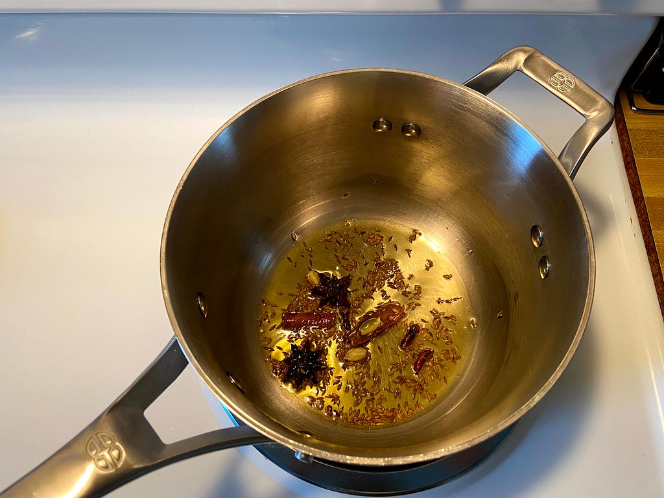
the pot rim located at (302, 439) width across (m): 0.188
the star anise located at (303, 365) width across (m): 0.029
the pot handle located at (560, 90) distance to camera (m): 0.362
the pot rim located at (302, 439) depth (from camera) (m): 0.310
depth reading for the star anise located at (303, 365) (m): 0.408
